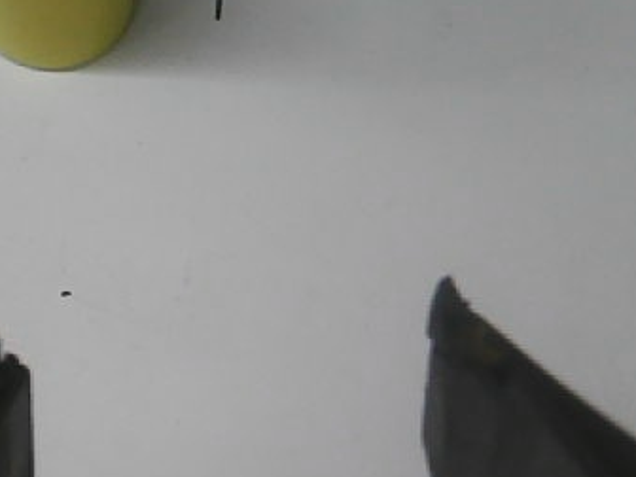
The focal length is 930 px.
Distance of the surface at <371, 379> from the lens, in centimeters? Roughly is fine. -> 32 cm
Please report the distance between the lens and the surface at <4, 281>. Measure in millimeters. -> 314 mm
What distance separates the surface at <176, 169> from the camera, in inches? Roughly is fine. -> 13 in
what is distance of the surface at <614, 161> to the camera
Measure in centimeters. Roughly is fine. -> 37 cm
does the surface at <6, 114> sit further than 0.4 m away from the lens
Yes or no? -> no
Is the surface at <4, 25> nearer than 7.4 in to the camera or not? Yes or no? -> no
